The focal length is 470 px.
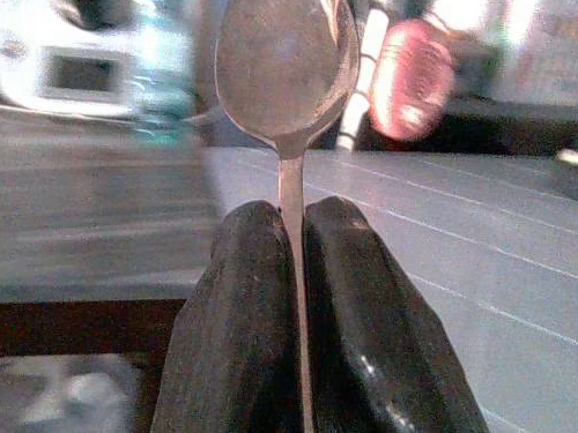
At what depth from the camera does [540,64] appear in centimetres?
71.0

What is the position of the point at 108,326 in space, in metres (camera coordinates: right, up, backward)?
(-0.140, -0.084, -0.353)

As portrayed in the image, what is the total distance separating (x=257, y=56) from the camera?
121mm

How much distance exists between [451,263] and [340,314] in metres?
0.370

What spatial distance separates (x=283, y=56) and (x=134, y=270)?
0.867 ft

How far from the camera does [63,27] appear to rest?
676mm

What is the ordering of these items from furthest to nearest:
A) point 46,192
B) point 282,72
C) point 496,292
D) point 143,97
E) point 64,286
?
point 143,97 > point 46,192 > point 496,292 > point 64,286 > point 282,72

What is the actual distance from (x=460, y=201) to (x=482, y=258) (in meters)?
0.144

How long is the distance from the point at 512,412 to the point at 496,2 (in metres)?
0.656

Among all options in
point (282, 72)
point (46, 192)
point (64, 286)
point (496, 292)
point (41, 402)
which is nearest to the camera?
point (282, 72)

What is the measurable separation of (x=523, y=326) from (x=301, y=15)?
29.7 centimetres

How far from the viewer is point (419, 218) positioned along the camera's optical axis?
0.494 metres

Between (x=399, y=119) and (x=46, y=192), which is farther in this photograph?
(x=399, y=119)

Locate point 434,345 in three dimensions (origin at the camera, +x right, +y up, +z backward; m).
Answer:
(0.019, -0.017, -0.064)

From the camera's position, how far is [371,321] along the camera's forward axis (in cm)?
6.3

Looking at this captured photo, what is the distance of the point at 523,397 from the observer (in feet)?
0.891

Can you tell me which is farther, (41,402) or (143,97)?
(41,402)

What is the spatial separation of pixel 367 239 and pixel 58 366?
0.937 metres

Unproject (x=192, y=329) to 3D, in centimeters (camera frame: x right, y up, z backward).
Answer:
(-1.3, -1.6, -6.5)

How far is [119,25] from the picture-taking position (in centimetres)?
69.0

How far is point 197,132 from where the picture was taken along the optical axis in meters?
0.673

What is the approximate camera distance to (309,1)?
4.73 inches

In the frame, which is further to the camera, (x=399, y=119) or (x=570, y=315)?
(x=399, y=119)
